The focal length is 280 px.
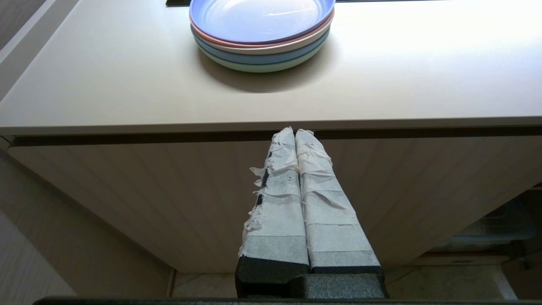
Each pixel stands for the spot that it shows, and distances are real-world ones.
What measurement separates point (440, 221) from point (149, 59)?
0.631m

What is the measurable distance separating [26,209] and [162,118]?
292 mm

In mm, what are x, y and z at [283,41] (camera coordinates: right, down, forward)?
(14, -128, 306)

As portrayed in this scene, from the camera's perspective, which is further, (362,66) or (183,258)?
(183,258)

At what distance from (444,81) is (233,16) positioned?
0.911 ft

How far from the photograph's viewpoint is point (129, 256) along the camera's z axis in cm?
71.1

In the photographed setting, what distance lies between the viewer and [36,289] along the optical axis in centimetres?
43.3

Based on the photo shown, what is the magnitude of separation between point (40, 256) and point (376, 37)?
0.614 m

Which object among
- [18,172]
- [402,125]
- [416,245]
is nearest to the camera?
[402,125]

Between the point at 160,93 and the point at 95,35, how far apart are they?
0.180 m

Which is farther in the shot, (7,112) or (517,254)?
(517,254)

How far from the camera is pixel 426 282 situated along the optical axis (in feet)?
3.288

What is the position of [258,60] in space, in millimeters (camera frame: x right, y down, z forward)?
(-15, -111, 318)

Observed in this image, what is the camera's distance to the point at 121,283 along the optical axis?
26.72 inches

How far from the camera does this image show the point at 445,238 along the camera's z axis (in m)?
0.687

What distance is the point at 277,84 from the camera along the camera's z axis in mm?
336

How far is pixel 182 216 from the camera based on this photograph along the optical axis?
1.743 feet

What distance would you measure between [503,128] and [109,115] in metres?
0.462

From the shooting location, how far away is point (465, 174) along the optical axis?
0.404 m

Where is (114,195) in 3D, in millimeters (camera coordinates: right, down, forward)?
(-258, 64, 450)

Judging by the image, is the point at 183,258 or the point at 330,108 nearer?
the point at 330,108

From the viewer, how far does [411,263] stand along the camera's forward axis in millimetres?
994

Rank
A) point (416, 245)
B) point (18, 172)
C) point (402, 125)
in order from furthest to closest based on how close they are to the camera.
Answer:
point (416, 245) → point (18, 172) → point (402, 125)
